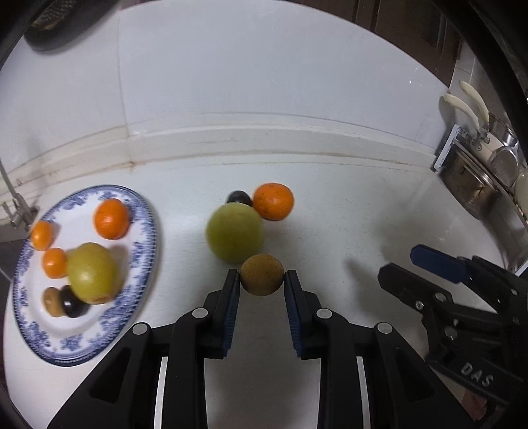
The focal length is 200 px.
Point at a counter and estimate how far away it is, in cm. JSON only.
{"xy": [346, 211], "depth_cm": 23.9}
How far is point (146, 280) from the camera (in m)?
0.136
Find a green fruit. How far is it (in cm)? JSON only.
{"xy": [235, 233], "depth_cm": 15.0}
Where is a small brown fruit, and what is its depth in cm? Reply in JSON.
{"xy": [261, 275], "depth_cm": 11.7}
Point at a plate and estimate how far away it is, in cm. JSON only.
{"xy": [145, 244], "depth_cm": 15.9}
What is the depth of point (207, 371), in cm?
11.0
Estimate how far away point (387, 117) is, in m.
0.305
